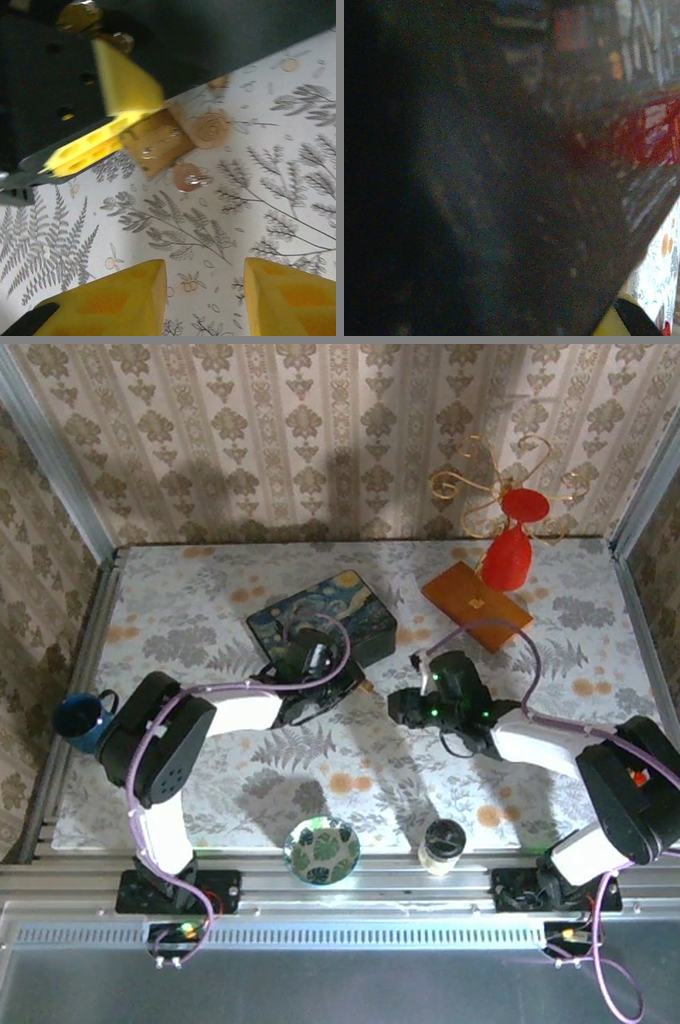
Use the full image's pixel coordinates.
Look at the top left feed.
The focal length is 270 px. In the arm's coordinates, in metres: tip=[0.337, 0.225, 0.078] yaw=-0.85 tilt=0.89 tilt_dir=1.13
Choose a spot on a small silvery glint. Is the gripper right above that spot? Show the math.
Small silvery glint: at (198, 178)
Going straight down, the gripper lands at: (256, 269)
Gap right in the image ≈ -0.033 m
Gap up in the image ≈ 0.057 m
Image right, in the arm's axes = (cos(yaw), sin(yaw)) = (cos(-0.85), sin(-0.85)) = (0.660, -0.751)
Image up, in the arm's axes = (-sin(yaw), cos(yaw)) = (0.751, 0.660)
Move = gap right × image right + gap up × image up = -0.033 × (0.660, -0.751) + 0.057 × (0.751, 0.660) = (0.021, 0.062) m
New position = tip + move = (0.337, 0.225) + (0.021, 0.062) = (0.358, 0.287) m
Length of the move = √(0.021² + 0.062²) = 0.065 m
Lined up (within 0.02 m)? 0.065 ≥ 0.02, so no
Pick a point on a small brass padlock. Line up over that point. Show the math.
Small brass padlock: at (157, 144)
Going straight down, the gripper lands at: (256, 269)
Gap right in the image ≈ -0.027 m
Gap up in the image ≈ 0.058 m
Image right, in the arm's axes = (cos(yaw), sin(yaw)) = (cos(-0.85), sin(-0.85)) = (0.660, -0.751)
Image up, in the arm's axes = (-sin(yaw), cos(yaw)) = (0.751, 0.660)
Move = gap right × image right + gap up × image up = -0.027 × (0.660, -0.751) + 0.058 × (0.751, 0.660) = (0.026, 0.059) m
New position = tip + move = (0.337, 0.225) + (0.026, 0.059) = (0.363, 0.284) m
Length of the move = √(0.026² + 0.059²) = 0.064 m
Lined up to begin with (within 0.02 m)? 0.064 ≥ 0.02, so no
